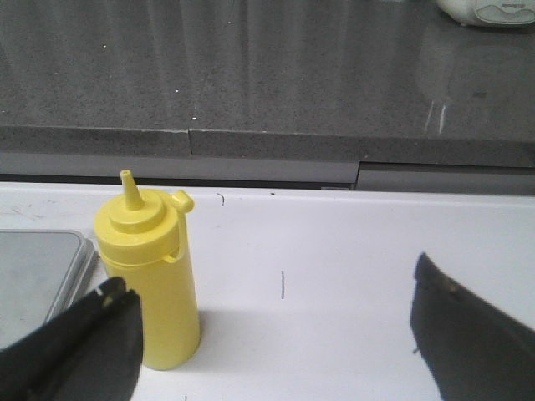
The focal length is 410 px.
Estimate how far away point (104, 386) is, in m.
0.094
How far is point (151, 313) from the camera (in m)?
0.314
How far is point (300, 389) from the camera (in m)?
0.360
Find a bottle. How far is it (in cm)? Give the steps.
Position in the image: (140, 225)
Edge pixels: (107, 271), (191, 267)
Span in the image = √((191 - 107)² + (271 - 267)²) = 84 px
Actual span ≈ 5.9 cm
Depth = focal length · actual span / span in the image = 410 · 5.9 / 84 = 28.8 cm
